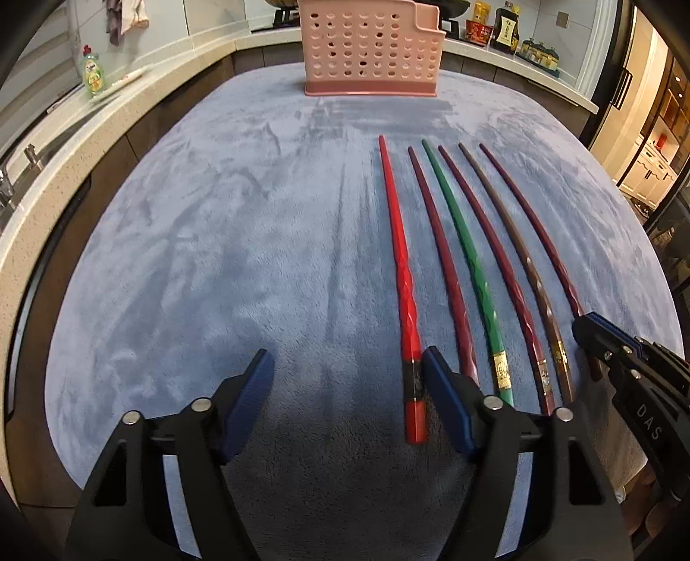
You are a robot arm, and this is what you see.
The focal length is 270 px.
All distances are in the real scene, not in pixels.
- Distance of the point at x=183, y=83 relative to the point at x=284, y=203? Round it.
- Roughly 45 centimeters
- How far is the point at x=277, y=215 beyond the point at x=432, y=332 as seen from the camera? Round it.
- Roughly 4 centimeters
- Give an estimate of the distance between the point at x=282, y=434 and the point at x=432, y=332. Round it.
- Roughly 9 centimeters
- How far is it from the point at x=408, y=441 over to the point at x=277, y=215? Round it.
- Roughly 15 centimeters
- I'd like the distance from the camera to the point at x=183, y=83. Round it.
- Roughly 33 centimeters
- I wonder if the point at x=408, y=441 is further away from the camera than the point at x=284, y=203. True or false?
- False
